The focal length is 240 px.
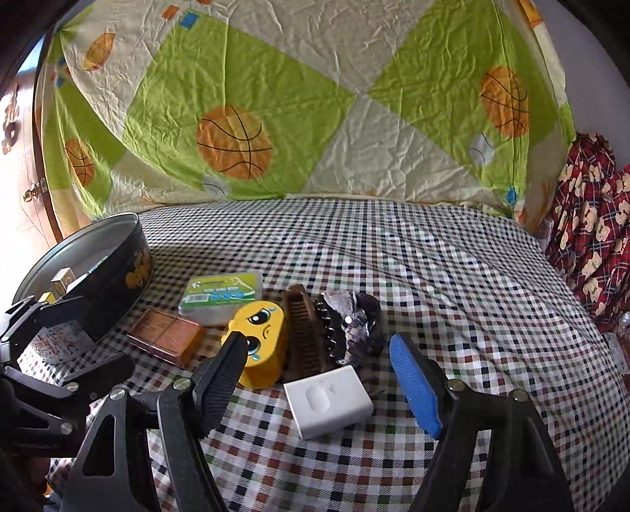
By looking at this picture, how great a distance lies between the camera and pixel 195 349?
178mm

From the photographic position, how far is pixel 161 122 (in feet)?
1.150

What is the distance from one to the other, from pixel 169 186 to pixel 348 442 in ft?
1.920

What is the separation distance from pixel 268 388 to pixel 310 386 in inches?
1.48

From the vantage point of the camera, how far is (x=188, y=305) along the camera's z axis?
192mm

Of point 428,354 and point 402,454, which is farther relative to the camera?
point 428,354

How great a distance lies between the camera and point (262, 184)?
0.450 meters

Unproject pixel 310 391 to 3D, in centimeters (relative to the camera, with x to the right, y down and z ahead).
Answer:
(-0.5, 7.3, 13.5)

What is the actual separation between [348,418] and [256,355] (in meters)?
0.070

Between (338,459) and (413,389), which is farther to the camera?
(338,459)

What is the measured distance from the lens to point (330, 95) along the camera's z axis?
334 mm

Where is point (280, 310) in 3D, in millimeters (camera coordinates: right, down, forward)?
(-28, 30, 179)

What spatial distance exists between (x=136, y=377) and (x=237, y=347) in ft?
0.477

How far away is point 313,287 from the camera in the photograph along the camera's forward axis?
25.1cm

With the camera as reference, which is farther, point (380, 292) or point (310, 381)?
point (380, 292)

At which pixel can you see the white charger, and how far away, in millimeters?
[328, 401], 129 millimeters

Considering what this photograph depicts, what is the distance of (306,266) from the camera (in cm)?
28.0

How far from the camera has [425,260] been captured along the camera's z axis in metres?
0.287
